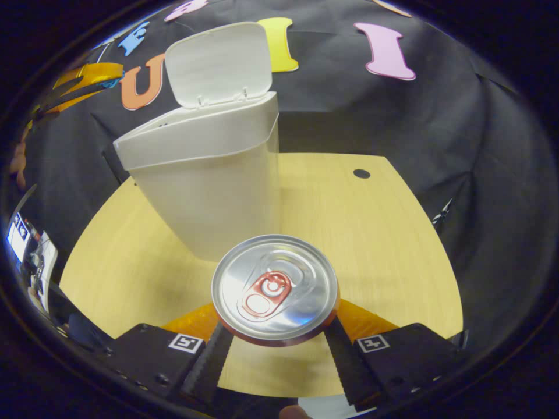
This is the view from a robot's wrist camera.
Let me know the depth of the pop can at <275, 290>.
around 3.6 inches
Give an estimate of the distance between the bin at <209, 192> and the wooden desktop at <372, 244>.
around 12.0 inches
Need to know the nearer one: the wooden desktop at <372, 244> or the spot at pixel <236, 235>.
the spot at pixel <236, 235>
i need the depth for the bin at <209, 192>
around 7.7 inches
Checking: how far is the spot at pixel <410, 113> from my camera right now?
around 17.4 inches
